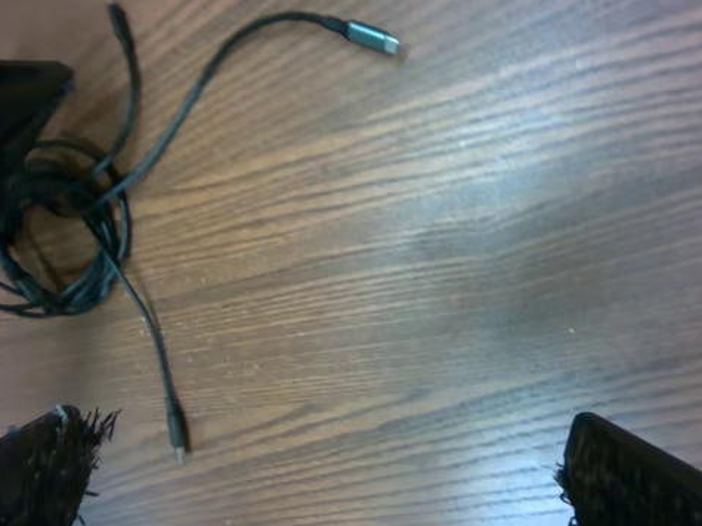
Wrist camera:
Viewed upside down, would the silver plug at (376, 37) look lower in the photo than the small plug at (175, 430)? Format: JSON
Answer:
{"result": "yes"}
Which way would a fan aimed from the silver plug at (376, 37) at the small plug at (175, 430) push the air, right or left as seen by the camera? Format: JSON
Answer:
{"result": "left"}
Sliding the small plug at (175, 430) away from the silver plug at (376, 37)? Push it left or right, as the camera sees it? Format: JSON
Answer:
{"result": "left"}
